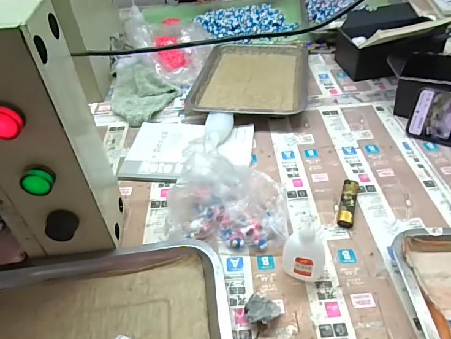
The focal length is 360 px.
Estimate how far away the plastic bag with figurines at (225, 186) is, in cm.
43.6
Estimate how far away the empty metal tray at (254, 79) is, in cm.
73.0
